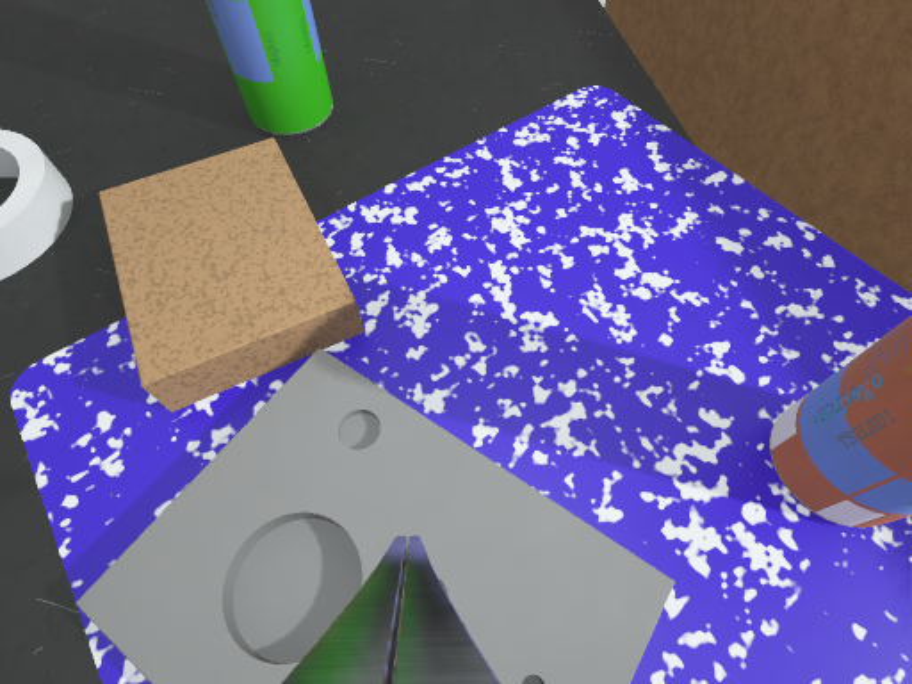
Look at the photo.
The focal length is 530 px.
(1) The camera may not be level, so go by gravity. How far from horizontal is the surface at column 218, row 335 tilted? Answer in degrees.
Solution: about 0 degrees
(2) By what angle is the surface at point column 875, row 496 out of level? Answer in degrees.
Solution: about 90 degrees
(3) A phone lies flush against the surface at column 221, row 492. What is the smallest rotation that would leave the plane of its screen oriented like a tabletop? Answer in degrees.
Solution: about 0 degrees
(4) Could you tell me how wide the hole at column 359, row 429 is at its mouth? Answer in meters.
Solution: about 0.018 m
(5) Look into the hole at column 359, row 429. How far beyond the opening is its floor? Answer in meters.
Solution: about 0.004 m
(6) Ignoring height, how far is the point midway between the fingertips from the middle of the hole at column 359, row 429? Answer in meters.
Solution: about 0.067 m
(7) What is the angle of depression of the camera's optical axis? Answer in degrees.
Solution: about 59 degrees
